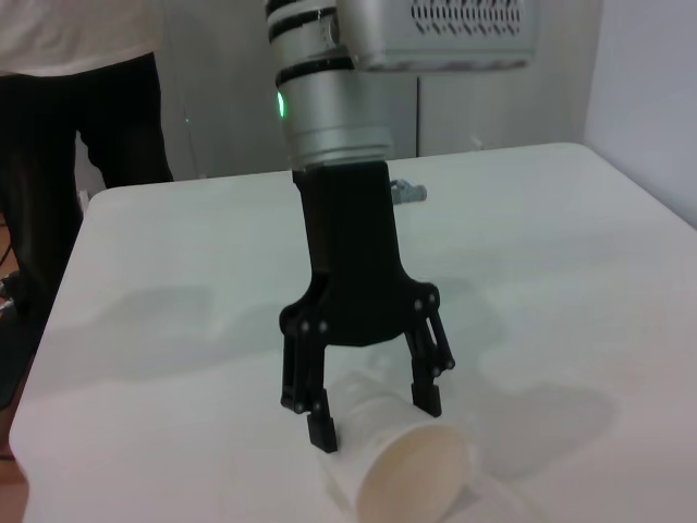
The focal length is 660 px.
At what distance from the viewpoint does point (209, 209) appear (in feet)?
2.305

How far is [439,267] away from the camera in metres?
0.608

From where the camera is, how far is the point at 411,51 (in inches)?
10.42

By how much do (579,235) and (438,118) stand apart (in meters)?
0.956

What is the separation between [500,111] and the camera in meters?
1.176

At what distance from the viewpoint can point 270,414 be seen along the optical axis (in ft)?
1.496

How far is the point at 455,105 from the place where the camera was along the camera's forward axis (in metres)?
1.421

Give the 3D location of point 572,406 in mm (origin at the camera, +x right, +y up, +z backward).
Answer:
(151, -100, -462)

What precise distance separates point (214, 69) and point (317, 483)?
136.7cm

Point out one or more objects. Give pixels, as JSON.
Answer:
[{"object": "cup", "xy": [408, 475]}]

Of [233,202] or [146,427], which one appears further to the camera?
[233,202]

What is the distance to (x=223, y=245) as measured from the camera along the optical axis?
25.22 inches

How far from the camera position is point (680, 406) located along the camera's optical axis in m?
0.462

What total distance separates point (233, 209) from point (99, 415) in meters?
0.297

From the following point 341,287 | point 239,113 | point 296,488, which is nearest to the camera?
point 341,287

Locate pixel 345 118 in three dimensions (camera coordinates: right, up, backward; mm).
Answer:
(-5, 66, -303)

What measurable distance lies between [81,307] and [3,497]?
1.086 m

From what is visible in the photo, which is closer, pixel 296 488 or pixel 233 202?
pixel 296 488
